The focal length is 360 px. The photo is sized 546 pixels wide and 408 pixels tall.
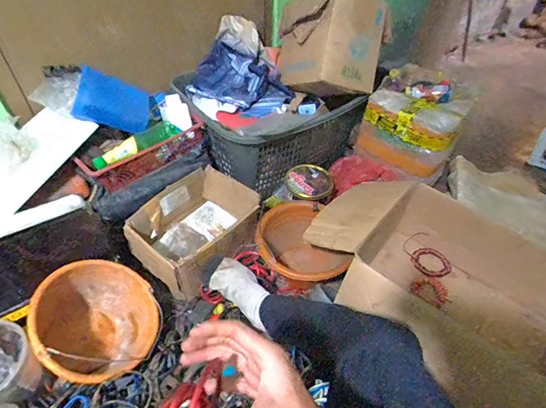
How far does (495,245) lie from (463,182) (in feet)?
0.794

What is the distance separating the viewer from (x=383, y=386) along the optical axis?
74.9 cm

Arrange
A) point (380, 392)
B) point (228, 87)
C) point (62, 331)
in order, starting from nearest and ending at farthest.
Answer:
1. point (380, 392)
2. point (62, 331)
3. point (228, 87)

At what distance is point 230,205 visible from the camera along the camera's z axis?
3.374 ft

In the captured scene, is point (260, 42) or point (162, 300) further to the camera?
point (260, 42)

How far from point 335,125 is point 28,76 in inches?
32.91

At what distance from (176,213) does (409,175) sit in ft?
2.366

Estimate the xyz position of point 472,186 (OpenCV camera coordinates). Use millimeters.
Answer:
(636, -56, 1154)

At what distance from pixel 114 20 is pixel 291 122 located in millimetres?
564

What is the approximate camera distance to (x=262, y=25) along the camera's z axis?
4.125 feet

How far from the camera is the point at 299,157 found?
3.594ft

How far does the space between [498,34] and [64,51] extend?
2.396 metres

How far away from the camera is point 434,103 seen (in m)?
1.053

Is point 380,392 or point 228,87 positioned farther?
point 228,87

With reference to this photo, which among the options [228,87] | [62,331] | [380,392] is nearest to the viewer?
[380,392]

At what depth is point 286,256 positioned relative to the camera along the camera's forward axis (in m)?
1.102

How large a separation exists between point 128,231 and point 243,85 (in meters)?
0.556

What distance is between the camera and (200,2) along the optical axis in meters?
1.093

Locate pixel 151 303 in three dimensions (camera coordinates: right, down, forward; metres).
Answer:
(-0.281, 0.232, 0.846)

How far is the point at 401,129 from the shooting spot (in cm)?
103.4

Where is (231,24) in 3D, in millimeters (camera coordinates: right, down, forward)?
(-131, -569, 1143)

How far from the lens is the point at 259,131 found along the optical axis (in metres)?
0.977
